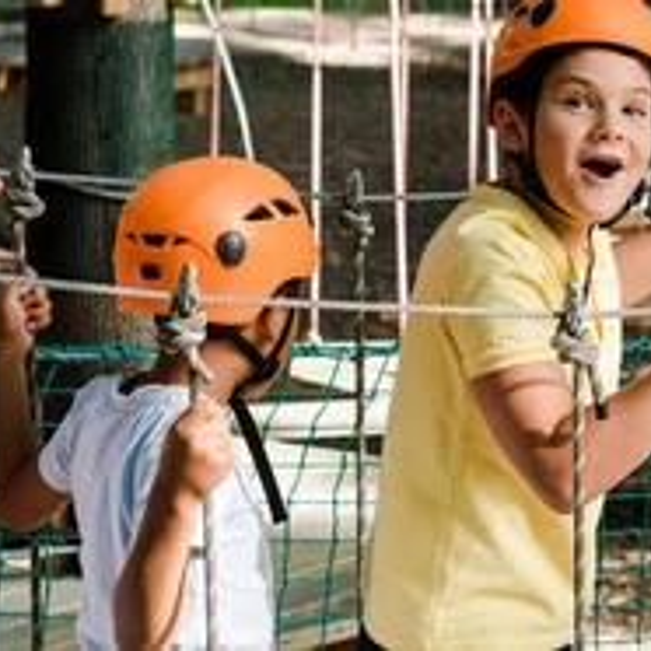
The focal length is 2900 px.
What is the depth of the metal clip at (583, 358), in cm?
258.2
